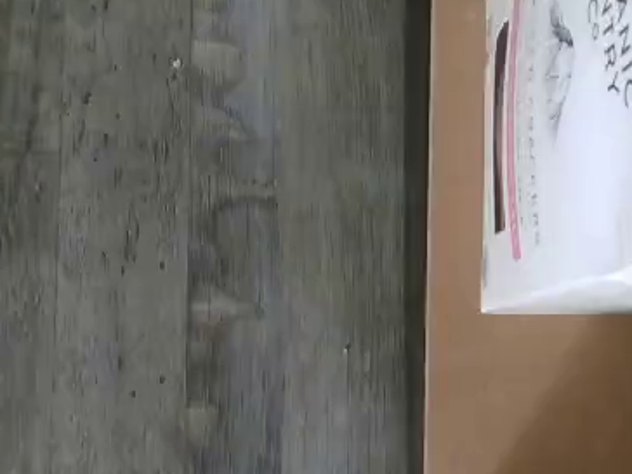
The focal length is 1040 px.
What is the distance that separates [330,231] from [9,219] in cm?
13.6

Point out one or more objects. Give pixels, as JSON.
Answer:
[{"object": "pink strip", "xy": [511, 172]}]

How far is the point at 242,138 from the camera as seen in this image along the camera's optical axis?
1.486 feet

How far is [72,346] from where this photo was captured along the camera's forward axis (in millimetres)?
445

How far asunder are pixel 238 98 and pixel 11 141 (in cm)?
9.8

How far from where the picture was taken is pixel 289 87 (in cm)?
45.5

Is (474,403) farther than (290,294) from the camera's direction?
No

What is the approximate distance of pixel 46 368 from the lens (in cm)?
44.3

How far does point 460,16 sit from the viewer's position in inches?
15.26

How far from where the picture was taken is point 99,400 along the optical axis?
1.452 feet

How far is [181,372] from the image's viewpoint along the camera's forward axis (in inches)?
17.52

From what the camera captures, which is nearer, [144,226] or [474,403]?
[474,403]

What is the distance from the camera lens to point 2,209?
45.1 centimetres

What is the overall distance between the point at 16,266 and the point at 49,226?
0.02m

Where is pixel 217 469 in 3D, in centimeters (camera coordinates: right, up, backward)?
(-4.1, -9.8, -44.0)

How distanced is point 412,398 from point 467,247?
0.319 ft

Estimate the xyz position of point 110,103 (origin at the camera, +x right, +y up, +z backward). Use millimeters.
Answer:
(-88, 57, -455)

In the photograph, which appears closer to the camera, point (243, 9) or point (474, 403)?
point (474, 403)
